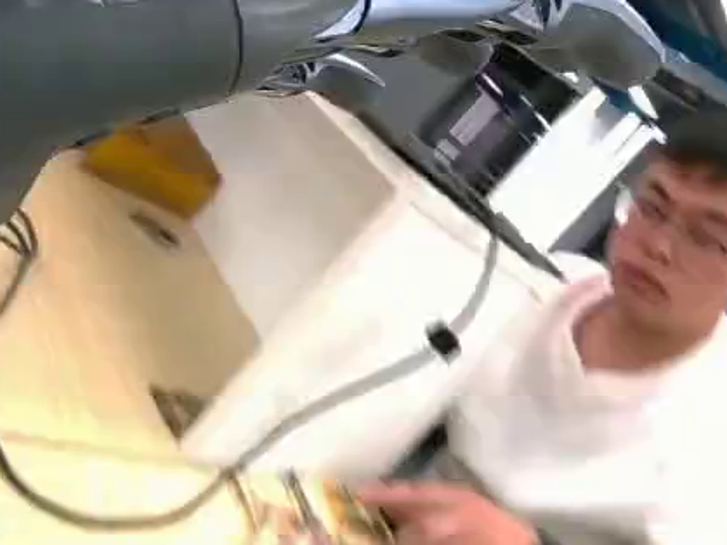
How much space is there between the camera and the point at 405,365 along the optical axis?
0.56 metres

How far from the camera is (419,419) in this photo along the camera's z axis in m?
0.62

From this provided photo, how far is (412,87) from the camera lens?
20.87 inches

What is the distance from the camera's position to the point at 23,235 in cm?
60.7
